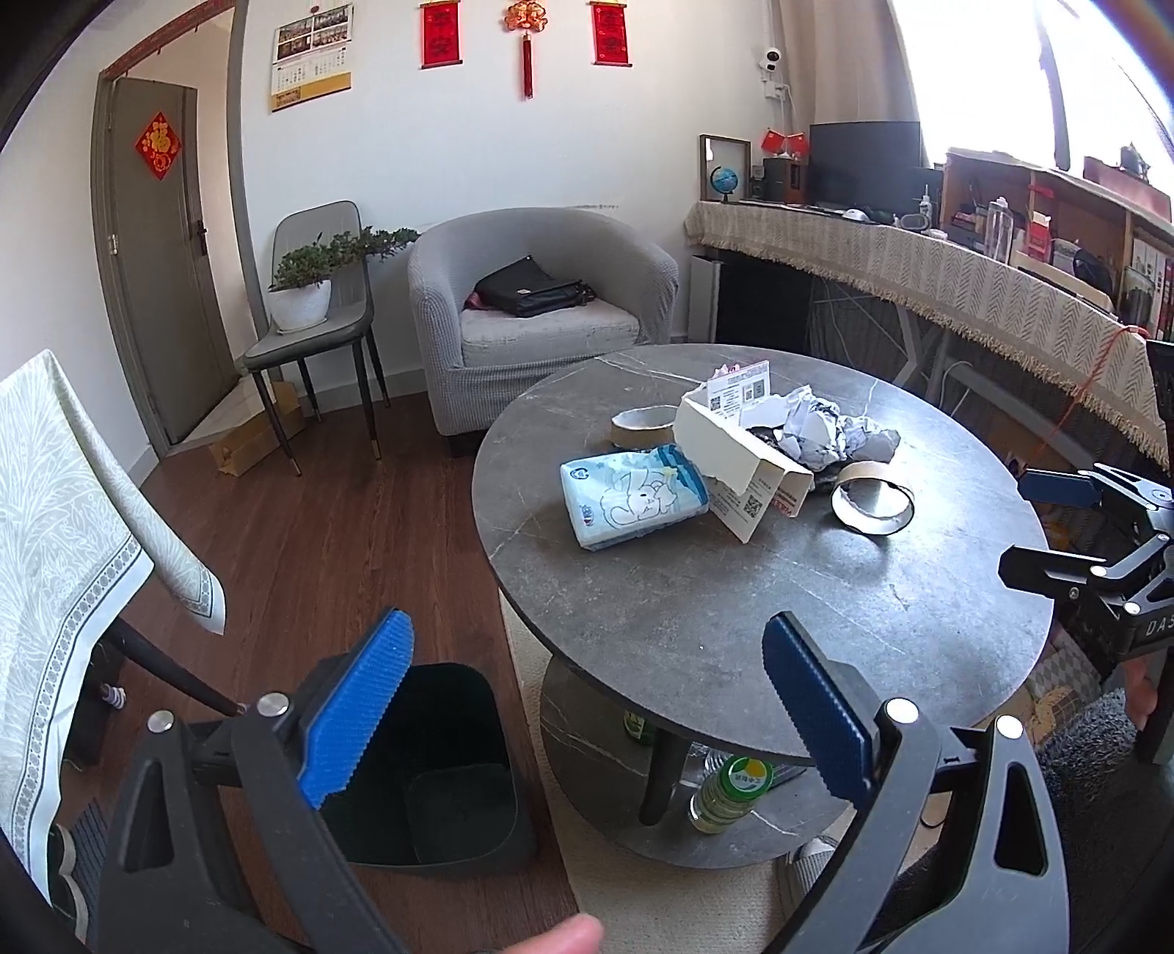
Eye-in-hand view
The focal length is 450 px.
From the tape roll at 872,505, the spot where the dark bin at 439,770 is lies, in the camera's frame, 0.420 meters to the left, 0.423 meters down and 0.306 meters forward.
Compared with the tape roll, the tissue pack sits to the left in the photo.
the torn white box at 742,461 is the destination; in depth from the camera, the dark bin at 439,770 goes closer
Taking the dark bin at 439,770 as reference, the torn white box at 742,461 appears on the right side in the photo.
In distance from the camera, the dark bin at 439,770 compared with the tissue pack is farther.
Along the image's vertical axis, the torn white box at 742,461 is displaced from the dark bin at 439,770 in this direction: up.
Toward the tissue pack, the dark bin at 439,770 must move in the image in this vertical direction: up.
